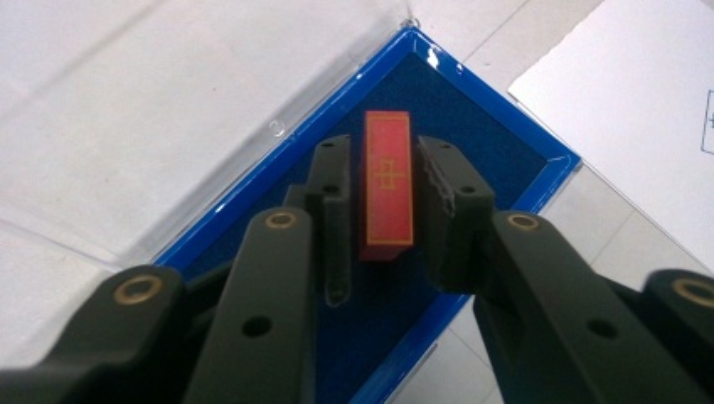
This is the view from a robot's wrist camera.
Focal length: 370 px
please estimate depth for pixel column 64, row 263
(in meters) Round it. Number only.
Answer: 0.13
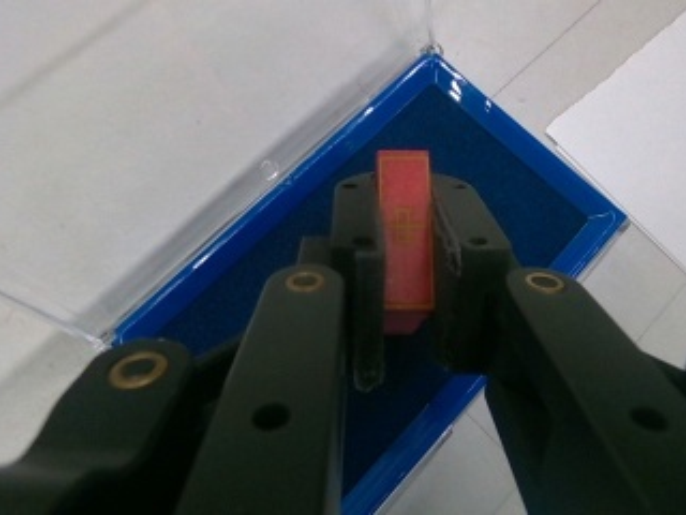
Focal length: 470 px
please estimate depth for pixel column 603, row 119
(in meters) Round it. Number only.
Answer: 0.16
